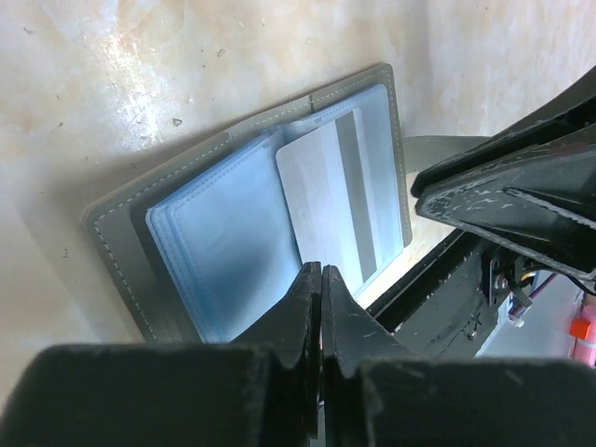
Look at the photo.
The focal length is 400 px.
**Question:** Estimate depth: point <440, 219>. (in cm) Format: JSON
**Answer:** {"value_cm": 16.8}

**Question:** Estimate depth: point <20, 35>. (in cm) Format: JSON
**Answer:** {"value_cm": 10.3}

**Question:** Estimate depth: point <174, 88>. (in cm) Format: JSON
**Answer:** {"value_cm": 13.1}

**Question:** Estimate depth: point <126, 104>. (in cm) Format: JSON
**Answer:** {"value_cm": 12.3}

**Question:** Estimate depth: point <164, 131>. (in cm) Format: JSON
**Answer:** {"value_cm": 13.2}

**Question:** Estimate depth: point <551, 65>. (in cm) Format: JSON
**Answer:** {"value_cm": 35.3}

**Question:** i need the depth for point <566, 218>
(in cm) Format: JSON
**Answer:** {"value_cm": 16.2}

